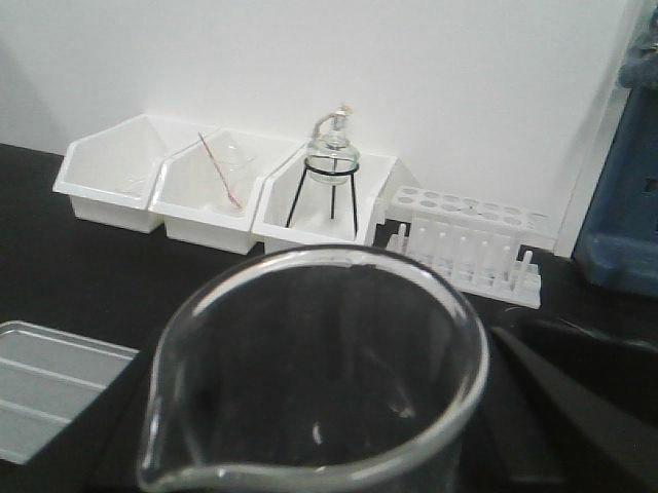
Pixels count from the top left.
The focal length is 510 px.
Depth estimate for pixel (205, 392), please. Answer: 101 mm
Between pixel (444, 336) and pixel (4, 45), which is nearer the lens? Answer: pixel (444, 336)
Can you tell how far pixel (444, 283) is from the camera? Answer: 112 mm
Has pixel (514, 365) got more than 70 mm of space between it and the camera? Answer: yes
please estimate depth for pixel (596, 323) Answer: 654 mm
